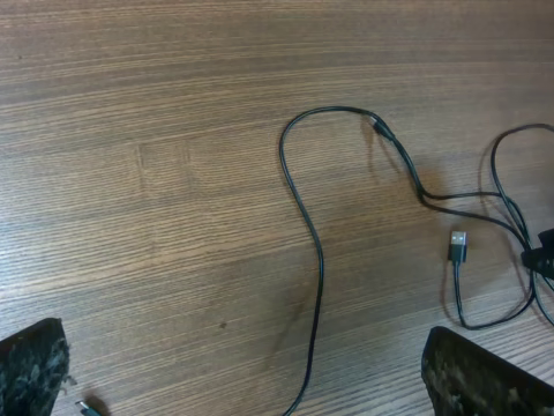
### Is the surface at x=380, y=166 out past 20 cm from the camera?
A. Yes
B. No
A

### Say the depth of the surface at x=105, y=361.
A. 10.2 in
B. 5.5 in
A

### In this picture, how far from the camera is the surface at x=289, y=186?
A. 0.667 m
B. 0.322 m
B

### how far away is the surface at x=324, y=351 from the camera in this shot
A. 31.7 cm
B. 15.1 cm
A

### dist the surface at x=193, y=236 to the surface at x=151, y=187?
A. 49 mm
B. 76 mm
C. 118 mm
A

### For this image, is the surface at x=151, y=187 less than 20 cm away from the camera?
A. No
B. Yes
A

